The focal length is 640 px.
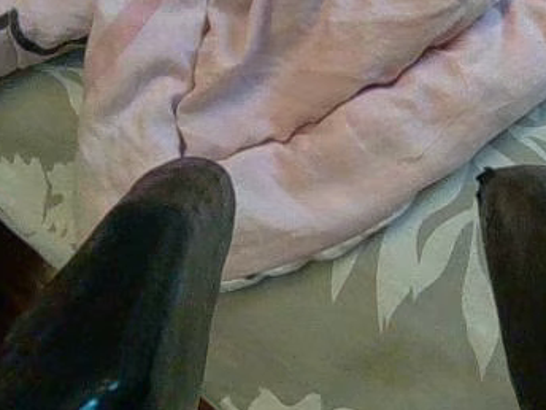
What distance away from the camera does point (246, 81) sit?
0.225 meters

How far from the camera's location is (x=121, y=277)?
6.7 centimetres

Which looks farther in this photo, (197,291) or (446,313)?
(446,313)

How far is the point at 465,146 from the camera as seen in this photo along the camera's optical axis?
0.781 feet

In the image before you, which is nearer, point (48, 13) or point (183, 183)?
point (183, 183)

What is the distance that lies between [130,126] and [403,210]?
0.106 meters

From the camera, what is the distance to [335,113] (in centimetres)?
22.5

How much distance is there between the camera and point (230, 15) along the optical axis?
0.222 meters

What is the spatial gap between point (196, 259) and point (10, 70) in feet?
0.695

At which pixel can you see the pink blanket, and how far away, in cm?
(337,10), 21.8 cm

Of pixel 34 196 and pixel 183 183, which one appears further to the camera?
pixel 34 196

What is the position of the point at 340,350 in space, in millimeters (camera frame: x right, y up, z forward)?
(26, -56, 250)

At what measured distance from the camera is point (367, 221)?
0.785 ft

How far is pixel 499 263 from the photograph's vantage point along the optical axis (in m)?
0.097

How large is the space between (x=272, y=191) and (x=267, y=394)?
90 millimetres

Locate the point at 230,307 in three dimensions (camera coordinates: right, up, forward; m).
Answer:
(-0.017, -0.040, 0.256)

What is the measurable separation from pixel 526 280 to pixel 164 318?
0.049 meters

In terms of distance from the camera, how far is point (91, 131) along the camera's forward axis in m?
0.231
